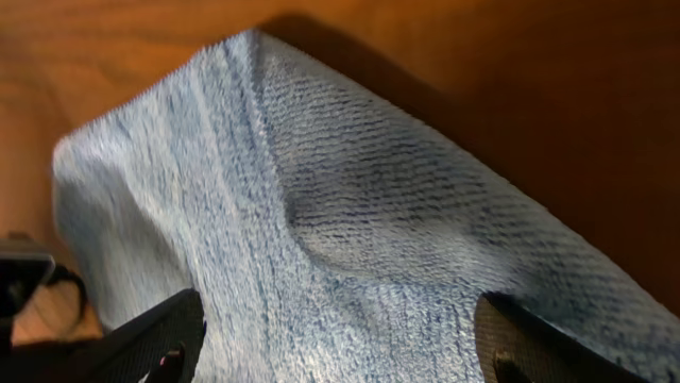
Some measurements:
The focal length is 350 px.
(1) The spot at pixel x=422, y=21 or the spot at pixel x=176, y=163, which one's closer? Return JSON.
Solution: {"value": "spot at pixel x=422, y=21"}
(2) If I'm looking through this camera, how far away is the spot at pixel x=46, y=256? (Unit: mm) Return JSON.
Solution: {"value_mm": 204}
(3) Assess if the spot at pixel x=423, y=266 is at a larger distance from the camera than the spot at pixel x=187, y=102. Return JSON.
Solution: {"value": false}
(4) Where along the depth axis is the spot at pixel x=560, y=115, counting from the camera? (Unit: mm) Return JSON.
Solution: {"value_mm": 78}
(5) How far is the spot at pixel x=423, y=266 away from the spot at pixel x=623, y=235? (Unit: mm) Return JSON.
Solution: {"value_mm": 46}
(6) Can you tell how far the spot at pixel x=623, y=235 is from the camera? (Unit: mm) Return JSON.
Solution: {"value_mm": 76}
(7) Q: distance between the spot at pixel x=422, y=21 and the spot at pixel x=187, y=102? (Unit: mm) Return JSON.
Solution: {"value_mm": 99}
